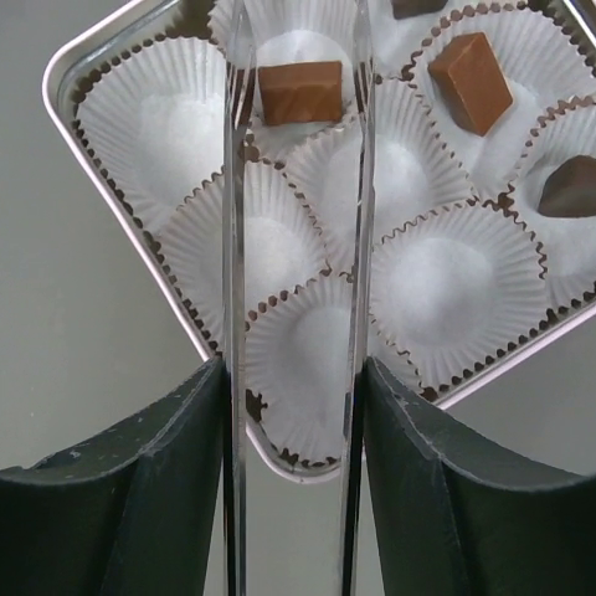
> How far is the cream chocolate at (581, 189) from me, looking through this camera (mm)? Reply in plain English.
The estimated depth of the cream chocolate at (581, 189) from the camera is 190mm.
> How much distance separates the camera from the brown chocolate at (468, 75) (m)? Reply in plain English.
Along the camera's viewing axis, the brown chocolate at (468, 75) is 0.19m out.
